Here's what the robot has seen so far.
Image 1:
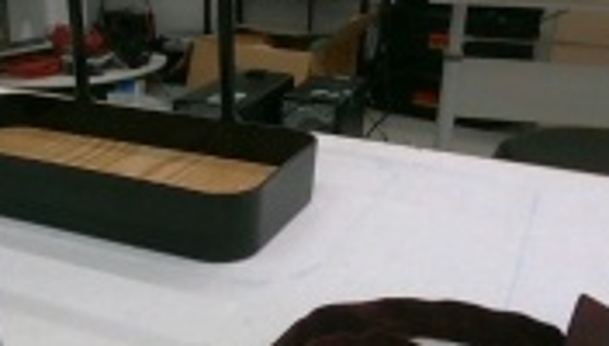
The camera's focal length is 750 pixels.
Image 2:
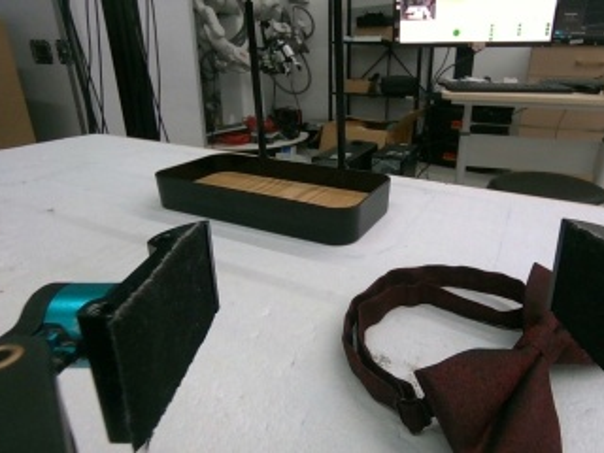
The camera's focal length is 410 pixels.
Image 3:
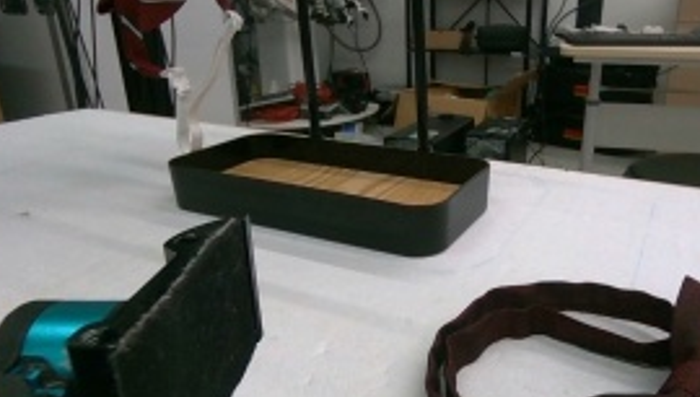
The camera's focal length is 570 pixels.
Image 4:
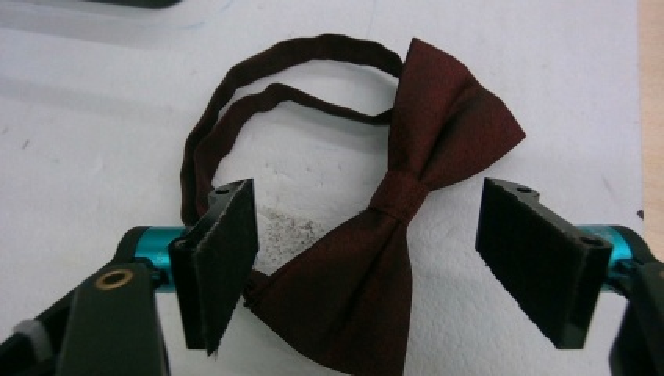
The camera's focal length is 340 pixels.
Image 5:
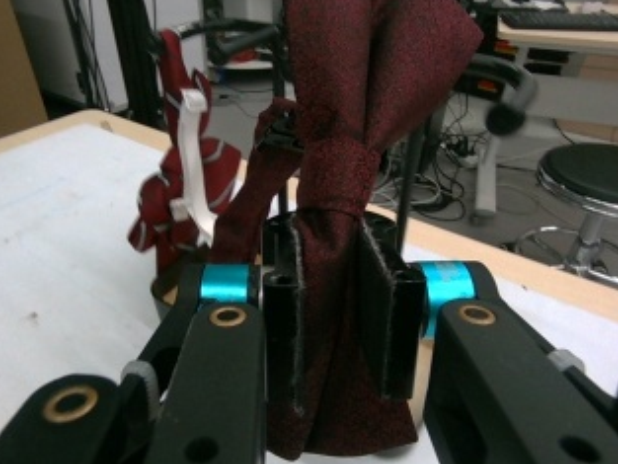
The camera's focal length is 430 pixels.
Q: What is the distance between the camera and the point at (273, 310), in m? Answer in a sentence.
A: The distance between the lens and the point at (273, 310) is 0.08 metres.
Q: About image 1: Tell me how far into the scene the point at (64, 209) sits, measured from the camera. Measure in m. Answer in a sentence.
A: The distance between the camera and the point at (64, 209) comes out to 0.31 metres.
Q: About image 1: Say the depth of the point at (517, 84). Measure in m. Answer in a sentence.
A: The photo places the point at (517, 84) at a depth of 1.89 metres.
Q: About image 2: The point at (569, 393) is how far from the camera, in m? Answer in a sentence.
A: From where the picture was taken, the point at (569, 393) is about 0.16 metres away.
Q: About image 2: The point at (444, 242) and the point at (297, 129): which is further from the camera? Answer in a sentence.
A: Comparing the point at (444, 242) with the point at (297, 129), the object at greater depth is the point at (297, 129).
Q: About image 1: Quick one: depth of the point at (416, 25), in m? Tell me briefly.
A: The depth of the point at (416, 25) is 2.80 metres.
